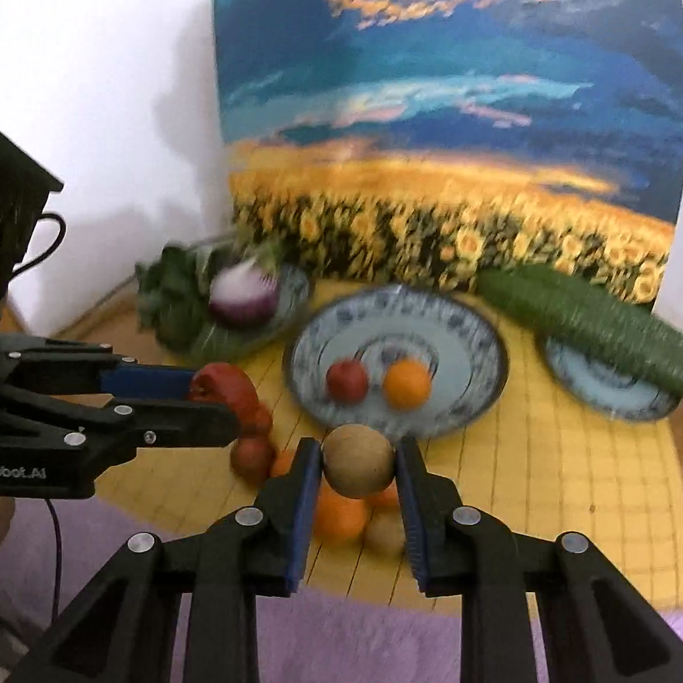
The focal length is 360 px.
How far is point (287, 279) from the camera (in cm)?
39.6
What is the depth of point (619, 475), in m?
0.20
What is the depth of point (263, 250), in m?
0.37
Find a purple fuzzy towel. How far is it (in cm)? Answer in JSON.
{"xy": [341, 661], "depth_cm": 13.3}
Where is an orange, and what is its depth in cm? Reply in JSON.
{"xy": [406, 386], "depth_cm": 23.9}
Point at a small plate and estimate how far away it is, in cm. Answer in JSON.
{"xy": [621, 396], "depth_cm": 23.9}
